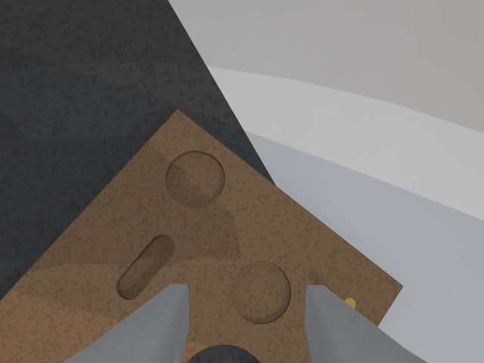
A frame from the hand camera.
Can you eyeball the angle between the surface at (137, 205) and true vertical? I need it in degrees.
90 deg.
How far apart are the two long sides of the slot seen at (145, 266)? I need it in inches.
0.4 in.
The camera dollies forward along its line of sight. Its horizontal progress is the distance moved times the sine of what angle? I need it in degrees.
14 deg.
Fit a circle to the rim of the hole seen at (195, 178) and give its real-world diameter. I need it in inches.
1.1 in.
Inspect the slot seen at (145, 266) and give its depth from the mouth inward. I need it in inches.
0.3 in.
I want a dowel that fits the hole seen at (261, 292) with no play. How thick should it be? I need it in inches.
1.0 in.
